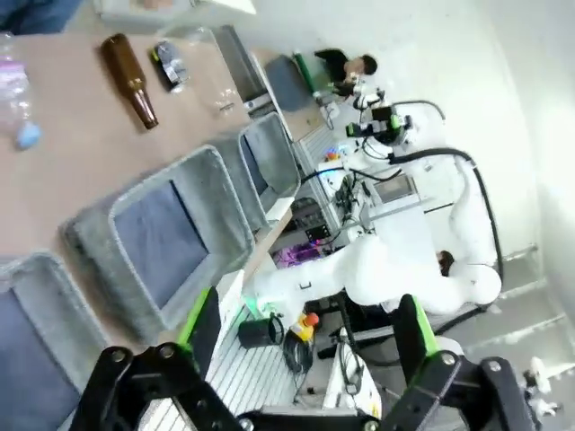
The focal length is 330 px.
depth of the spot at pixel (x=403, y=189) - 2.70 m
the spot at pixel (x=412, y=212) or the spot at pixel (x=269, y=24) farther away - the spot at pixel (x=269, y=24)
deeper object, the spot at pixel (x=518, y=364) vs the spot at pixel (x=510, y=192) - the spot at pixel (x=510, y=192)
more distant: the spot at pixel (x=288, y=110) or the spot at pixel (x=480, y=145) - the spot at pixel (x=480, y=145)
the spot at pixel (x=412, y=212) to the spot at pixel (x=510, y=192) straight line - 1.71 m
